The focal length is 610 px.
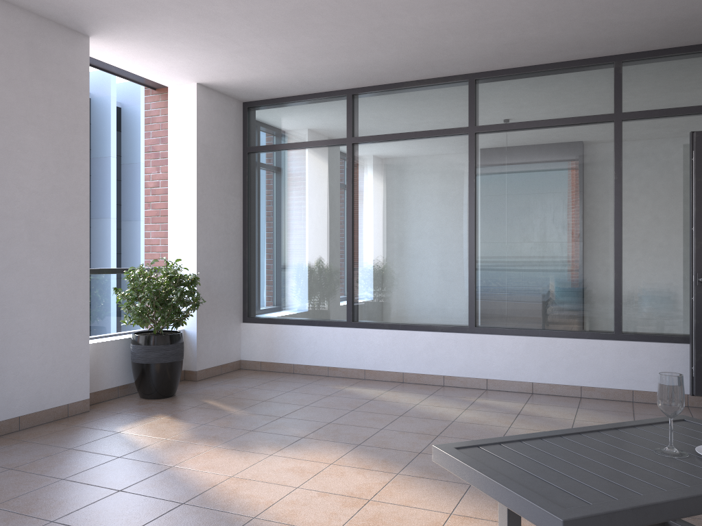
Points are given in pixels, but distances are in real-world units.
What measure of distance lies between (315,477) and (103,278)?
2.99 metres

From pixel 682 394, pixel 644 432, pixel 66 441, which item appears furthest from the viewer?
pixel 66 441

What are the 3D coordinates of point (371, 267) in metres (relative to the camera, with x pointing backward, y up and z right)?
(-6.03, -0.04, 0.21)

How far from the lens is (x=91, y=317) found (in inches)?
203

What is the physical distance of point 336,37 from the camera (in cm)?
471

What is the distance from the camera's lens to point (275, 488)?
3.09m

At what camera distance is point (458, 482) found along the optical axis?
3.18 metres

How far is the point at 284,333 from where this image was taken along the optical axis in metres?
6.36

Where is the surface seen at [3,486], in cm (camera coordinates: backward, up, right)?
(-312, -115, -179)

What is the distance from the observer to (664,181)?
4982 mm

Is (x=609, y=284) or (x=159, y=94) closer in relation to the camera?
(x=609, y=284)

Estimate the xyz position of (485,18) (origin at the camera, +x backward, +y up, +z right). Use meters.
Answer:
(-4.34, 1.75, 0.96)

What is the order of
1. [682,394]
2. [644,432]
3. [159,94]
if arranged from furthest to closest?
[159,94]
[644,432]
[682,394]

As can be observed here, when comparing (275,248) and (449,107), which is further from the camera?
(275,248)

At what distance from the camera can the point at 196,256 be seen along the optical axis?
5.90 metres

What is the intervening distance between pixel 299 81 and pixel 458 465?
4591 mm

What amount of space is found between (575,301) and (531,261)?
51cm

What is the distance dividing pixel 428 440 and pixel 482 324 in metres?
1.88

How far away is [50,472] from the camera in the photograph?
11.0 feet

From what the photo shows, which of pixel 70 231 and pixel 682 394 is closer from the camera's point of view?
pixel 682 394

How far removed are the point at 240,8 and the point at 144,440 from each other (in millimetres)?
2966

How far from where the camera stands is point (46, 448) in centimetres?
376

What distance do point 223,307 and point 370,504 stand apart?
12.3ft
